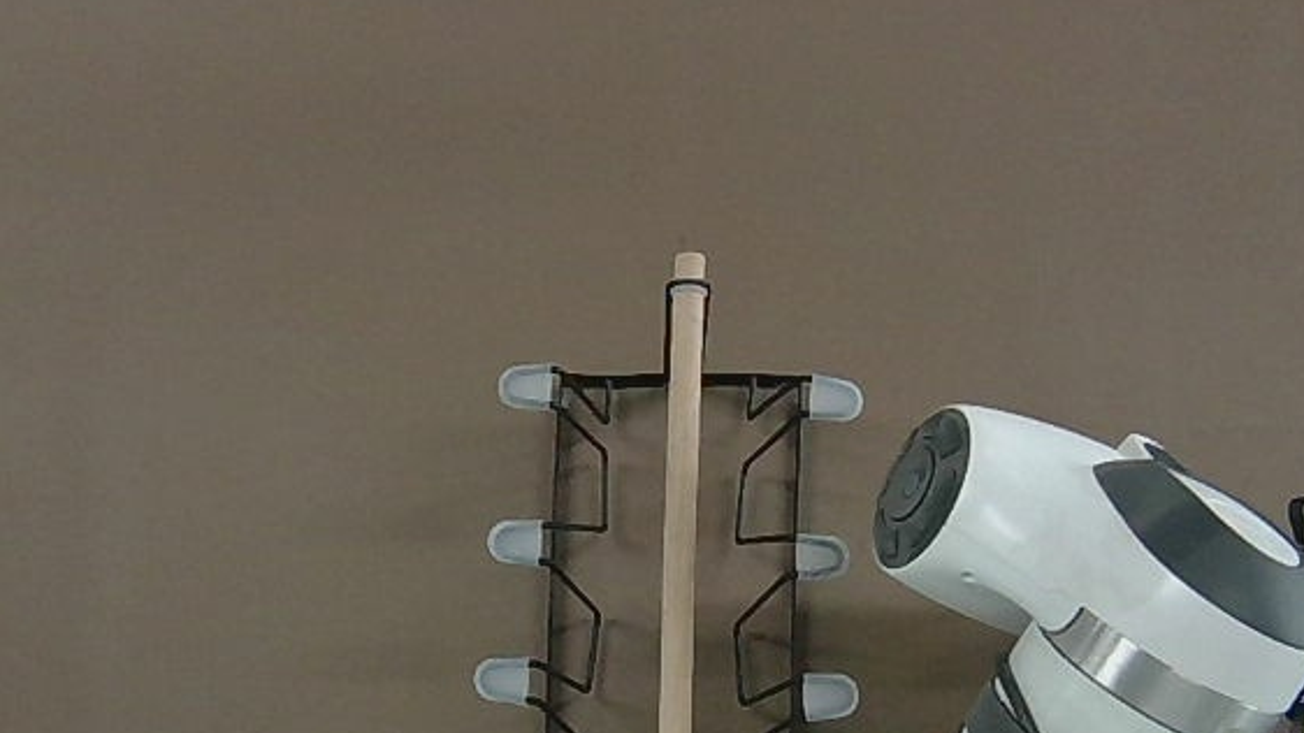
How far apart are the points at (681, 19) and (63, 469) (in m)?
0.423
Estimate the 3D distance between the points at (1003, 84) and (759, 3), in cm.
14.4
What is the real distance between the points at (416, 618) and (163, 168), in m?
0.291
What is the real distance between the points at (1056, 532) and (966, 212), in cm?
34.5
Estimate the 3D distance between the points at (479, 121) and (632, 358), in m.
0.160
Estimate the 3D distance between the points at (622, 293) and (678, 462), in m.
0.223
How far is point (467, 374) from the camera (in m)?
0.874
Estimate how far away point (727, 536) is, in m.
0.865
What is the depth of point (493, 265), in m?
0.879
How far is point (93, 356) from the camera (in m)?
0.875
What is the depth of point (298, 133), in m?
0.886
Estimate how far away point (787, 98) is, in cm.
88.8
